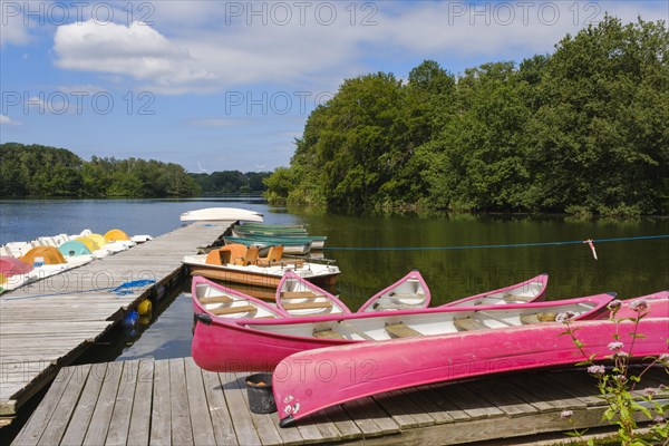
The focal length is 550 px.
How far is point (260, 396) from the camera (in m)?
5.445
